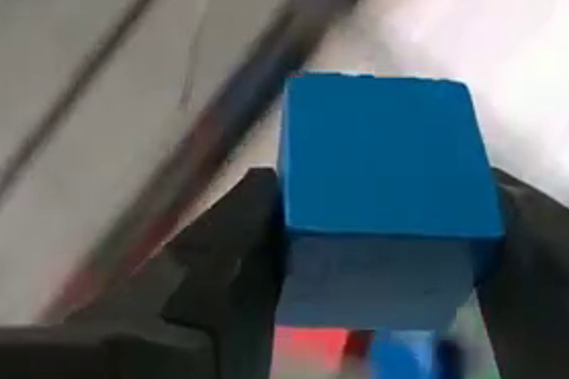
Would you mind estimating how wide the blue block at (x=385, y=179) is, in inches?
1 in wide.

